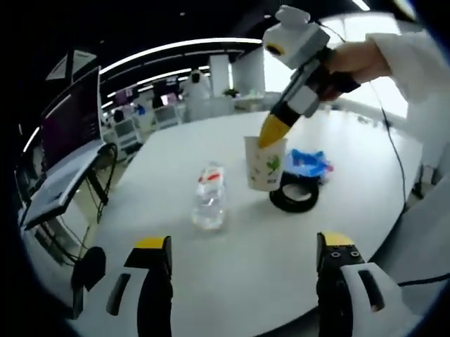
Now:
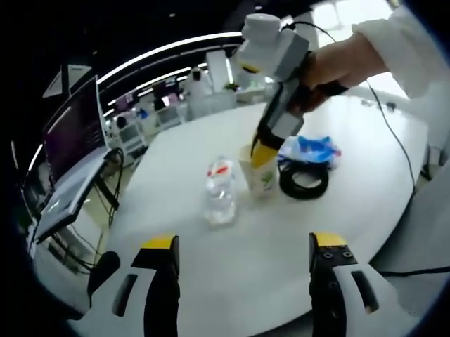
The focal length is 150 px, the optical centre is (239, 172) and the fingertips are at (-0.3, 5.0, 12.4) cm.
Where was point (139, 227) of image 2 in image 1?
[127, 225]
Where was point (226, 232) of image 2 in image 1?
[214, 239]
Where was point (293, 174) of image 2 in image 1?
[284, 186]
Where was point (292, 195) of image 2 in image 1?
[281, 207]
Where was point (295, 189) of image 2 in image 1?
[285, 202]
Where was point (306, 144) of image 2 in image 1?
[299, 158]
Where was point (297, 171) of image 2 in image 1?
[288, 184]
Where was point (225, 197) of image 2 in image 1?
[214, 204]
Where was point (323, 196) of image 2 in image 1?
[312, 211]
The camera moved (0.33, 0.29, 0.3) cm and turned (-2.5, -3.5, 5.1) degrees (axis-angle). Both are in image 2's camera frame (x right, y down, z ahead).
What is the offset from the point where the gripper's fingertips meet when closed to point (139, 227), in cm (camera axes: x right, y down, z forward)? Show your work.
Match in image 1: (127, 225)
Lens distortion: too large to triangulate
Depth: about 24.8 cm
Right of the camera: about -21.2 cm
Down from the camera: about 11.6 cm
From the fingertips = (right, down, depth) - fingertips = (-21.2, 11.6, 24.8) - (-0.3, 5.0, 12.4) = (-20.9, 6.6, 12.4) cm
Between the fingers? no
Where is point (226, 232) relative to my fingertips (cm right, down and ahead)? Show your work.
Match in image 1: (214, 239)
Lens distortion: small
With the camera's turn undone = (214, 239) rotated by (2.5, 3.5, -5.1) degrees = (229, 232)
Disparity in x = 229 - 226 = 3 px, too small to triangulate
Depth: about 22.0 cm
Right of the camera: about -2.1 cm
Down from the camera: about 9.4 cm
From the fingertips = (right, down, depth) - fingertips = (-2.1, 9.4, 22.0) - (-0.3, 5.0, 12.4) = (-1.8, 4.4, 9.6) cm
Between the fingers? no
